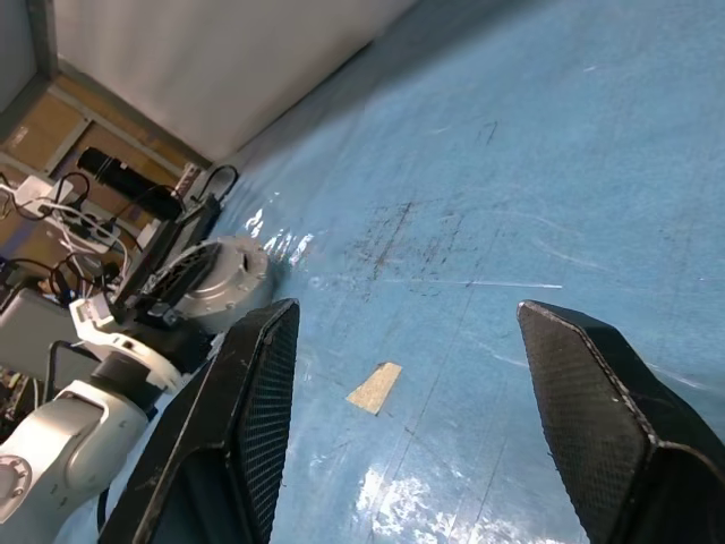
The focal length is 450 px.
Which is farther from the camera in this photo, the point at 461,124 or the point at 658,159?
the point at 461,124

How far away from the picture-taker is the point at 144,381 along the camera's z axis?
0.295m

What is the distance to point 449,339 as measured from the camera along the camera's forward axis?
0.195 m

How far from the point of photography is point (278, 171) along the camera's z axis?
59.1cm

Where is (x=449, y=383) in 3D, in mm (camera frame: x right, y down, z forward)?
(36, 45, 182)

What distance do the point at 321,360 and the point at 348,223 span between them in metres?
0.119

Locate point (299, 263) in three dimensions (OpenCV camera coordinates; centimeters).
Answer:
(-5.1, -0.9, 36.5)

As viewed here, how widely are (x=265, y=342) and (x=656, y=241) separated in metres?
0.137

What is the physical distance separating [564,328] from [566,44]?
0.225 m

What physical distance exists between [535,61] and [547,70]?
0.018 m

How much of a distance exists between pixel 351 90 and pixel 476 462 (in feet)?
1.489

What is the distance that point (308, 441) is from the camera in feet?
0.757

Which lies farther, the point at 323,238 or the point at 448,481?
the point at 323,238

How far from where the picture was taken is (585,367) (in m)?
0.075

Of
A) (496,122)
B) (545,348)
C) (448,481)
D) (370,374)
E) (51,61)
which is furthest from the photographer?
(51,61)

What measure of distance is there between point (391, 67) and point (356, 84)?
6.4 cm

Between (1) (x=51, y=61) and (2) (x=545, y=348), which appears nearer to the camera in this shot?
(2) (x=545, y=348)

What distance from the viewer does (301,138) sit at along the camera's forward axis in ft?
1.889

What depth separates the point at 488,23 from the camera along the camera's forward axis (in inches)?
13.21

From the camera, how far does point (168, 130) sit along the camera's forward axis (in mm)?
1082

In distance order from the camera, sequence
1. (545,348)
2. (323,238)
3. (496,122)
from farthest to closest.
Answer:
1. (323,238)
2. (496,122)
3. (545,348)

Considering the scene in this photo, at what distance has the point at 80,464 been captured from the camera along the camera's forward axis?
244mm

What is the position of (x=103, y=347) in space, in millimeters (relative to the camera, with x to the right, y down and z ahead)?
(-176, 50, 300)
